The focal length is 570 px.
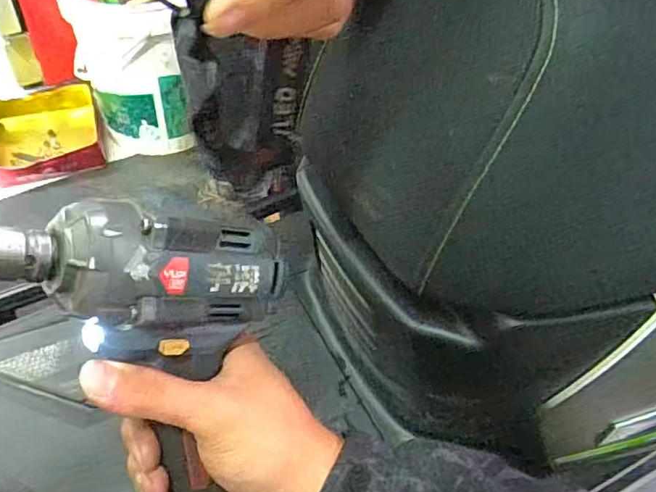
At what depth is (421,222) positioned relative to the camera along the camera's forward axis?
1.075 ft

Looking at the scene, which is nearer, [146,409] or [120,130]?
[146,409]

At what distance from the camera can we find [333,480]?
0.937 feet

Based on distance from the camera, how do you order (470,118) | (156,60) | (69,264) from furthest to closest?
(156,60)
(470,118)
(69,264)

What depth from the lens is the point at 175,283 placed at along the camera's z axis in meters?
0.252

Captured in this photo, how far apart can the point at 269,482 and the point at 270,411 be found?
3.3 cm

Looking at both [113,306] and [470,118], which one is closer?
[113,306]

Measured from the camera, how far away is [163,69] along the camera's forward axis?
113.8 cm

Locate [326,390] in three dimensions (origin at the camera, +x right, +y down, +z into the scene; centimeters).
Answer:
(-0.2, 13.7, 54.2)

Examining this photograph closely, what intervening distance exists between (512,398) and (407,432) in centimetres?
12.6

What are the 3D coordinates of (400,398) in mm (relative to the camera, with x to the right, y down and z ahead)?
(63, 134, 510)

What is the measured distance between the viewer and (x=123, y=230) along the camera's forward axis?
0.793ft

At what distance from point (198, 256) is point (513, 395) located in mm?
266

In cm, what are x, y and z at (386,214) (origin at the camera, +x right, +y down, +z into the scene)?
(3.4, -1.9, 34.4)

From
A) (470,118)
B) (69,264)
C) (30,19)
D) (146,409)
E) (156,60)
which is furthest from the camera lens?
(30,19)

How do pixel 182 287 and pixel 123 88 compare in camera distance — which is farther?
pixel 123 88

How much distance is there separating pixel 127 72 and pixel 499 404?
3.344 ft

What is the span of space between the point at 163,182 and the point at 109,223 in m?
1.060

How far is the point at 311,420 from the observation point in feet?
0.990

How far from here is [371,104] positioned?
341 mm

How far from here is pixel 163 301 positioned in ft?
0.827

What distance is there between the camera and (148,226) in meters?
0.244

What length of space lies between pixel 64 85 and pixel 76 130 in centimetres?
11.4
